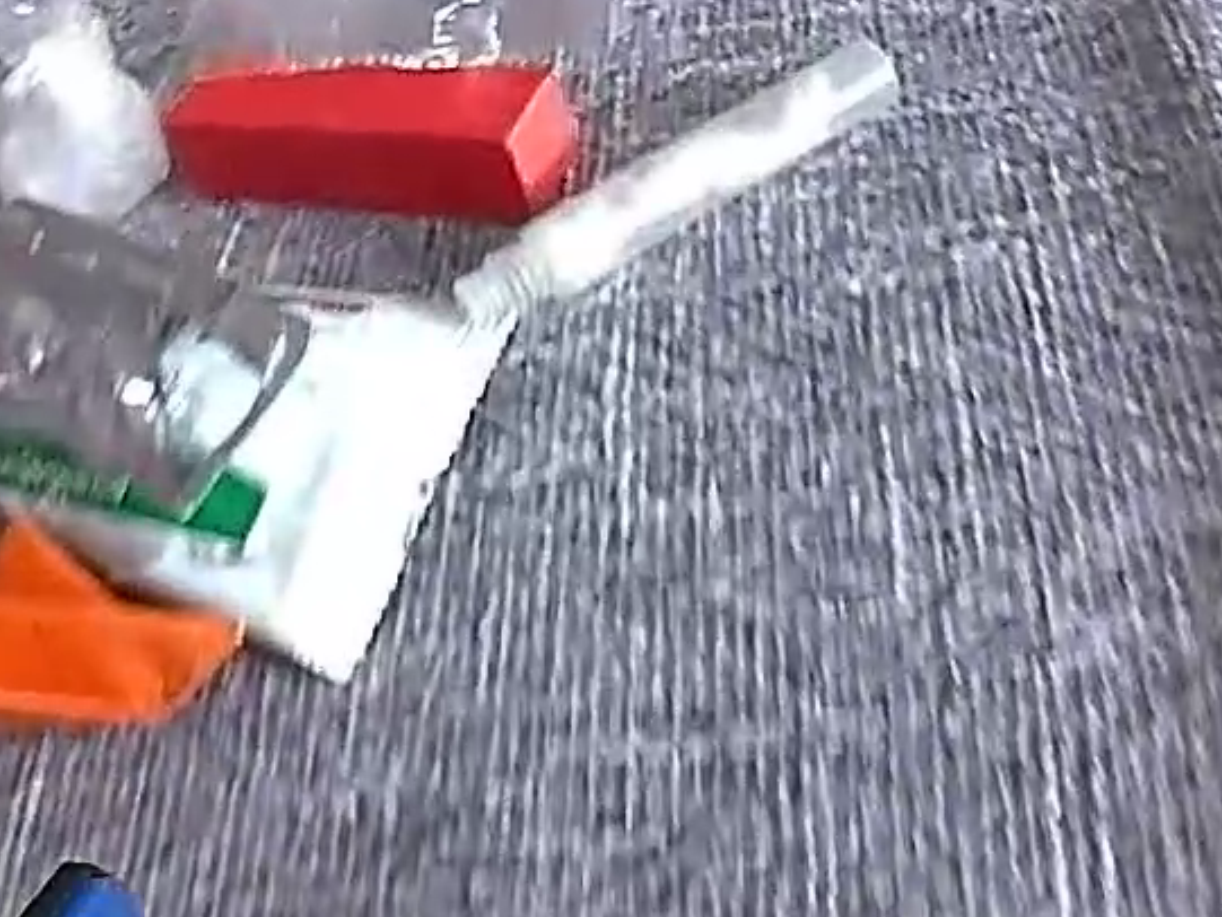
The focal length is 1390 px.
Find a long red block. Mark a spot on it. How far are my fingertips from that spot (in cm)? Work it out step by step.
Where the fingertips would meet: pixel (694, 880), depth ~ 12.9 cm
Long red block: pixel (479, 147), depth ~ 22.6 cm
Forward = object depth - fingertip depth = 22.6 - 12.9 = 9.7 cm
Right of the fingertips ~ -3.5 cm
Down from the fingertips ~ -9.5 cm
Straight-line distance = sqrt(forward**2 + right**2 + down**2) = sqrt(9.7**2 + (-3.5)**2 + (-9.5)**2) = 14.0 cm
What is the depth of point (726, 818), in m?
0.17
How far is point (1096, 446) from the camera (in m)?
0.19
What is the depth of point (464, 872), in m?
0.17
